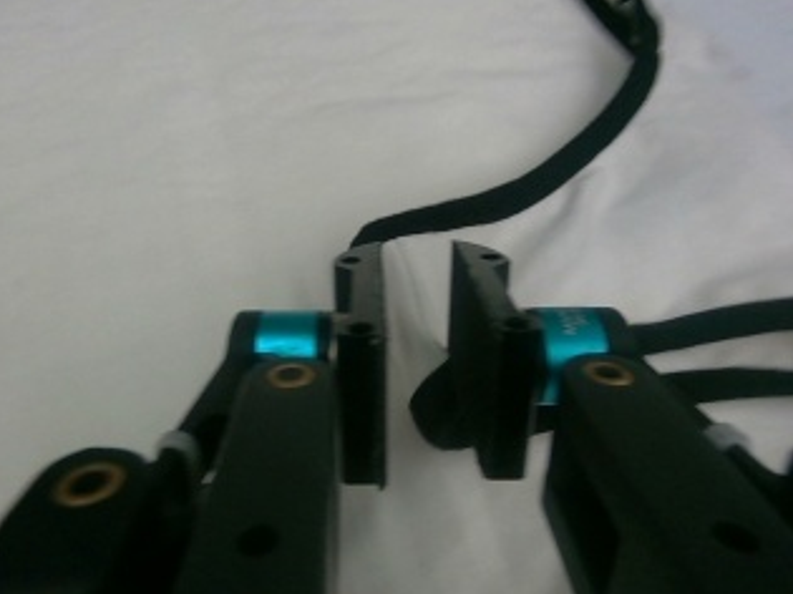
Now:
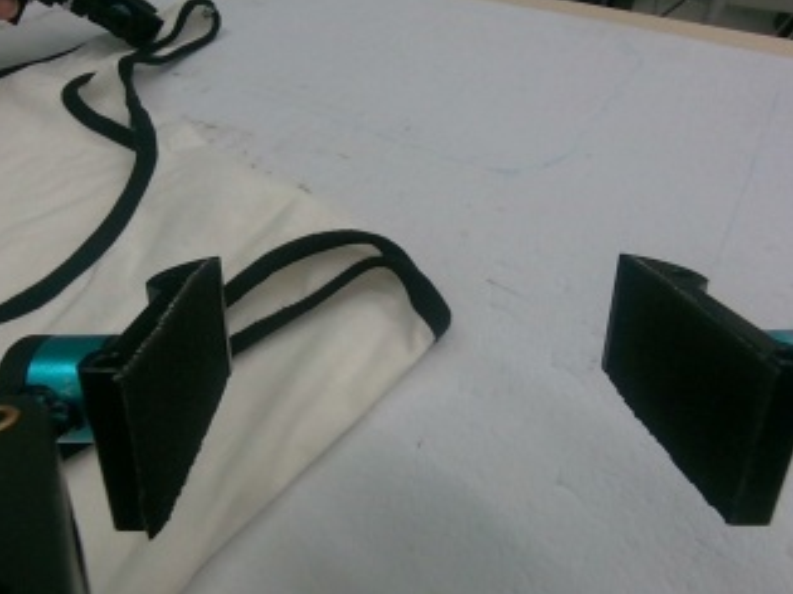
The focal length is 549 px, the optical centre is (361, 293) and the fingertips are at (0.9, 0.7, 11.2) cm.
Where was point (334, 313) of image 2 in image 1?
out of view
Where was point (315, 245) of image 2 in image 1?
out of view
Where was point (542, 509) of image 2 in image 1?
out of view
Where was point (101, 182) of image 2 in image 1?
[562, 60]
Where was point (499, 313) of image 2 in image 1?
out of view
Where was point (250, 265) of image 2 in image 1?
[778, 299]
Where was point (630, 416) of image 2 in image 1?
out of view
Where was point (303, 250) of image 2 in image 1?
out of view
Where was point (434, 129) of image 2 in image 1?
out of view
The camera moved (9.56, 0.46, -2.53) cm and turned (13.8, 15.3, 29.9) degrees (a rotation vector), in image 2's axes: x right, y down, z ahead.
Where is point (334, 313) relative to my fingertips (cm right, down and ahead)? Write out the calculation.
Same point in image 1: out of view, so can't triangulate
Estimated depth ≈ 18.6 cm
Right of the camera = (x - centre x) * depth / focal length = (334 - 361) * 18.6 / 549 = -0.9 cm
Down from the camera = (y - centre y) * depth / focal length = (313 - 293) * 18.6 / 549 = 0.7 cm
From the fingertips = (right, down, depth) - fingertips = (-0.9, 0.7, 18.6) - (0.9, 0.7, 11.2) = (-1.8, 0.0, 7.4) cm
Between the fingers? no
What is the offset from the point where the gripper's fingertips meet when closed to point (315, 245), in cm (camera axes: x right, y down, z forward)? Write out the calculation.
Same point in image 1: out of view, so can't triangulate
Estimated depth ≈ 19.6 cm
Right of the camera = (x - centre x) * depth / focal length = (315 - 361) * 19.6 / 549 = -1.6 cm
Down from the camera = (y - centre y) * depth / focal length = (245 - 293) * 19.6 / 549 = -1.7 cm
From the fingertips = (right, down, depth) - fingertips = (-1.6, -1.7, 19.6) - (0.9, 0.7, 11.2) = (-2.5, -2.4, 8.4) cm
Between the fingers? no
